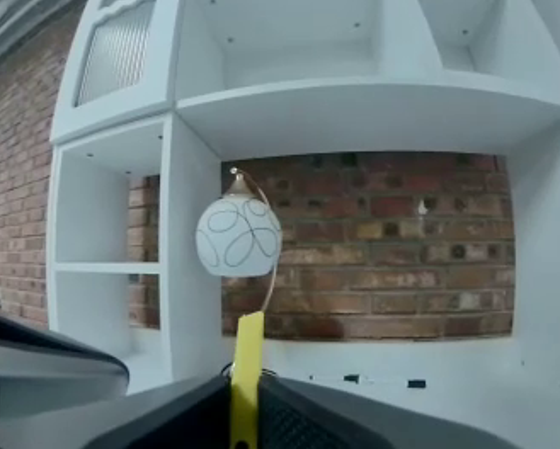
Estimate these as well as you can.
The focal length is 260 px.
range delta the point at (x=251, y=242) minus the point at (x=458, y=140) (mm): -148
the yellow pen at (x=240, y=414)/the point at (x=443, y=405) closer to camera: yellow pen at (x=240, y=414)
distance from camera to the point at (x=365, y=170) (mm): 626
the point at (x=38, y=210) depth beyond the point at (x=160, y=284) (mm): 445
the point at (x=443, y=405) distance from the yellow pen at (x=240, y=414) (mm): 471
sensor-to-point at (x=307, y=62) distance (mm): 611
